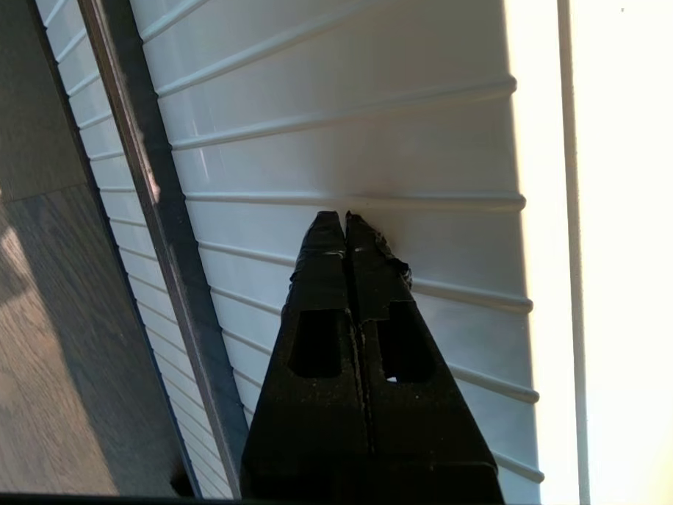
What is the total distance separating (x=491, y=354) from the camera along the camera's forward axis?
0.112m

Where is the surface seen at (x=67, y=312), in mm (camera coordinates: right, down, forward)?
(-248, 55, 409)

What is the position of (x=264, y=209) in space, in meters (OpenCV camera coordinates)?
(-0.025, -0.015, 0.161)

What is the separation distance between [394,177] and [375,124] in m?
0.013

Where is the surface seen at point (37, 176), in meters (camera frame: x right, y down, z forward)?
(-0.258, -0.065, 0.382)

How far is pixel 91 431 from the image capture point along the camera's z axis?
0.433 m

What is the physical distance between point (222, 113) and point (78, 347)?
0.355m

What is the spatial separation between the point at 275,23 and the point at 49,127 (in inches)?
13.82

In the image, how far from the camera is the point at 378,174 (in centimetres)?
11.8

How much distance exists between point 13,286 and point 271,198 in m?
0.343

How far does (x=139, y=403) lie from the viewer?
463 mm

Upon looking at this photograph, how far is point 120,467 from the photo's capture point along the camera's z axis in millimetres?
455

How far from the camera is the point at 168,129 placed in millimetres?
194

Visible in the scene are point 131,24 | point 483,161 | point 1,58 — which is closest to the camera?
point 483,161

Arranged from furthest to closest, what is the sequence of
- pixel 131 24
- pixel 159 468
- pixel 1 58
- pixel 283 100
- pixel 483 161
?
pixel 159 468 → pixel 1 58 → pixel 131 24 → pixel 283 100 → pixel 483 161

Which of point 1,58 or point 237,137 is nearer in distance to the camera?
point 237,137

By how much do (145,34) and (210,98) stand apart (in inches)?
1.95

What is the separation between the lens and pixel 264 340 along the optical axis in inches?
7.61

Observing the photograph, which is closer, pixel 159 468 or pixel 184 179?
pixel 184 179

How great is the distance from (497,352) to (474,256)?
0.076 ft

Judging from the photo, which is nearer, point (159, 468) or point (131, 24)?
point (131, 24)

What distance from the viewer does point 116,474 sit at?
452mm

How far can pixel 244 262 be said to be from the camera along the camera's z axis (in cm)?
18.3
